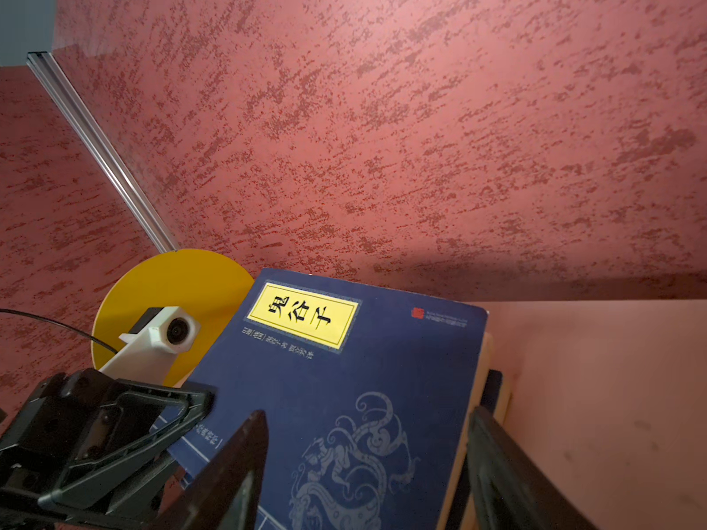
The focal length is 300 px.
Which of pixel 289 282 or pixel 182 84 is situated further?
pixel 182 84

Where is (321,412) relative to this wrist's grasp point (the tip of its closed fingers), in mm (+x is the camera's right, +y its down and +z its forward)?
(-20, 21, 57)

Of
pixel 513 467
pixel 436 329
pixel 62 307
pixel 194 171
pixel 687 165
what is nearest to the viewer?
pixel 513 467

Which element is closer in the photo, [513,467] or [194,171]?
[513,467]

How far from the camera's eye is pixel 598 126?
0.714ft

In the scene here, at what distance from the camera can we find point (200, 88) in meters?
0.408

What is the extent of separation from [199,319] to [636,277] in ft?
1.568

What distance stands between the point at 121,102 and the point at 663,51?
0.719m

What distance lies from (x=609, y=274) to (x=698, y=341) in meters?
0.152

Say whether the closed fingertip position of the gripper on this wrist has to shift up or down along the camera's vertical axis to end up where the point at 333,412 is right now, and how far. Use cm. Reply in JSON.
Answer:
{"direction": "down", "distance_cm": 2.0}

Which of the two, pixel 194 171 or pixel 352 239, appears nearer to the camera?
pixel 352 239

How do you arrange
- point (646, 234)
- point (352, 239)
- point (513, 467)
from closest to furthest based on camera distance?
1. point (513, 467)
2. point (646, 234)
3. point (352, 239)

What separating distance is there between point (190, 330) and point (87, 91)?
59.5 centimetres

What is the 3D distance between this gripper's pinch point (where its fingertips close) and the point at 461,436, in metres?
0.054

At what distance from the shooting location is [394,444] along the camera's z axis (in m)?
0.131

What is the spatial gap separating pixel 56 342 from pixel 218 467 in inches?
29.02

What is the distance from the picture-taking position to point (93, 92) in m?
0.571

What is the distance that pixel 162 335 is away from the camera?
253 millimetres

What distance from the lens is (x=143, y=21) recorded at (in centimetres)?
40.0

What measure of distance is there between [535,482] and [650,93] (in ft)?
0.863

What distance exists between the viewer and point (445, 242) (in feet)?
1.098

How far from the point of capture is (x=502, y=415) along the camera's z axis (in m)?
0.146

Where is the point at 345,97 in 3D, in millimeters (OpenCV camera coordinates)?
(-7, -162, 306)

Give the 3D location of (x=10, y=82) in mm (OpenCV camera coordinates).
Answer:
(-634, -315, 566)

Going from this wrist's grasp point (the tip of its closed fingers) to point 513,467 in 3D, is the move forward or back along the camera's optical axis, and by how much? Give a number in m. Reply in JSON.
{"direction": "back", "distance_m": 0.030}

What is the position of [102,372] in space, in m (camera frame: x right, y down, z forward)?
(-0.187, 0.075, 0.230)

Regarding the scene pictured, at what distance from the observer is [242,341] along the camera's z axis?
20.8 centimetres
